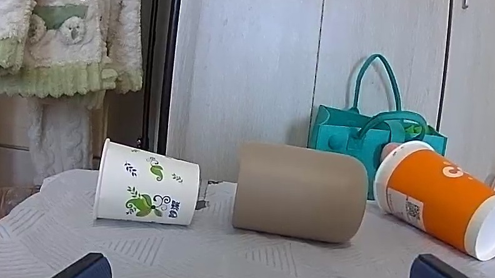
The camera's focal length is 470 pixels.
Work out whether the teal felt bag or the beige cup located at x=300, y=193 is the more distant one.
the teal felt bag
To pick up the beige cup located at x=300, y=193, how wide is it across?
around 7.2 centimetres
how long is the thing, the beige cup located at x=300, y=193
around 10.2 centimetres
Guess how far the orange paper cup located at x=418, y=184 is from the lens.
around 42.4 centimetres
